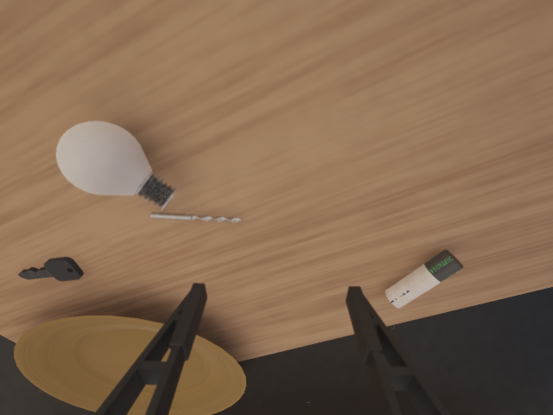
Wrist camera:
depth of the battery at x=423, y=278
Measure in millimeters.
162 millimeters.
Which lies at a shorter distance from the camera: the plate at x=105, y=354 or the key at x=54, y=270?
The key.
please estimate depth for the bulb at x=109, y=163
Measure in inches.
4 inches.
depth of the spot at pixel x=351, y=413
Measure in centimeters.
32 centimeters.
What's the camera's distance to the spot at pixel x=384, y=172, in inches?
5 inches.
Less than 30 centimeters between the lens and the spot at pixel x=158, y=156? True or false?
True.
